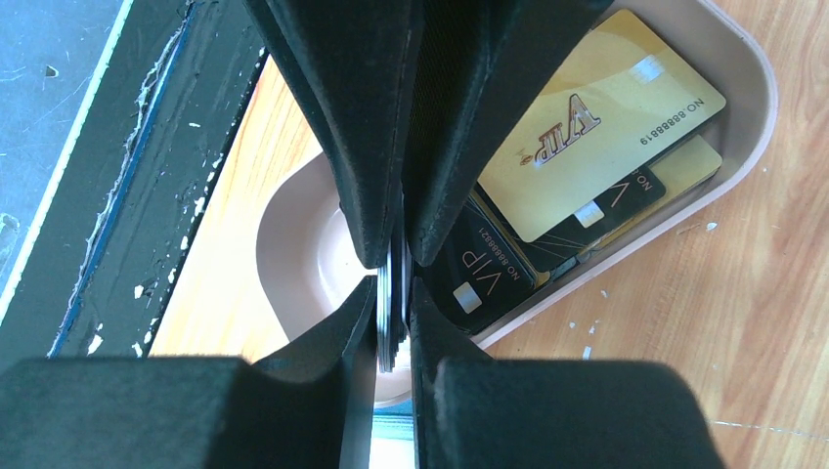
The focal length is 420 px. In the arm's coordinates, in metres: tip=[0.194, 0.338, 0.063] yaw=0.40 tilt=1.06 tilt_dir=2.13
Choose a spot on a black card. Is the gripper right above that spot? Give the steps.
Black card: pixel (637, 191)
Spot straight below the gripper: (425, 292)
Gap right in the picture ≈ 0.085 m
Gap up in the picture ≈ 0.035 m
Picture right, in the arm's axes = (cos(yaw), sin(yaw)) = (cos(0.40), sin(0.40)) = (0.921, 0.389)
Picture up, in the arm's axes = (-sin(yaw), cos(yaw)) = (-0.389, 0.921)
Move = gap right × picture right + gap up × picture up = 0.085 × (0.921, 0.389) + 0.035 × (-0.389, 0.921) = (0.065, 0.065) m
New position = tip + move = (0.194, 0.338) + (0.065, 0.065) = (0.259, 0.403) m
Length of the move = √(0.065² + 0.065²) = 0.092 m
Lined up (within 0.02 m)? 0.092 ≥ 0.02, so no
